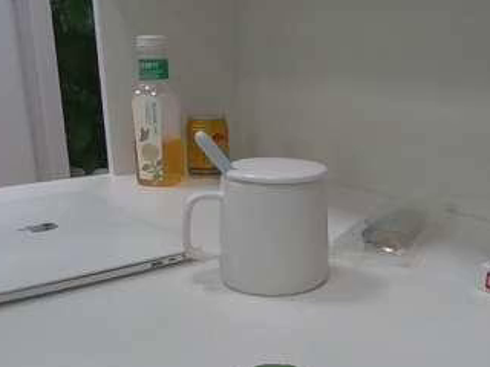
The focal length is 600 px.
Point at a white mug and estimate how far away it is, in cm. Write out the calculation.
Position in the image: (273, 198)
Opposite edges: (255, 158), (255, 294)
Apparent size = 294 - 158 = 136 px
True size ≈ 11.2 cm
Distance from the camera = focal length * true size / apparent size = 600 * 11.2 / 136 = 49.4 cm
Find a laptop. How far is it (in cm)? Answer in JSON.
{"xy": [8, 251], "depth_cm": 55.3}
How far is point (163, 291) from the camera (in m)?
0.49
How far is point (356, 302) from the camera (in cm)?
46.6
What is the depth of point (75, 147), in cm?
248.1
